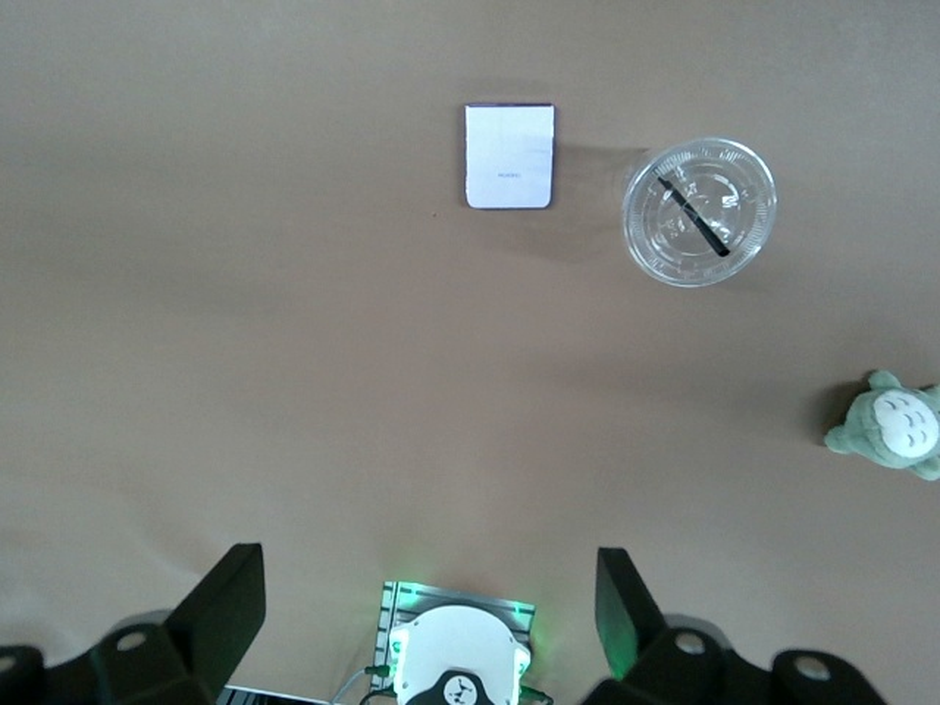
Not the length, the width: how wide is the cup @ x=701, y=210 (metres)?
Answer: 0.099 metres, roughly.
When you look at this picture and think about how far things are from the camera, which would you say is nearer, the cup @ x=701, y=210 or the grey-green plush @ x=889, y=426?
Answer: The cup.
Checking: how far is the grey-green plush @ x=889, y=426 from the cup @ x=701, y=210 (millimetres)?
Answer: roughly 315 millimetres
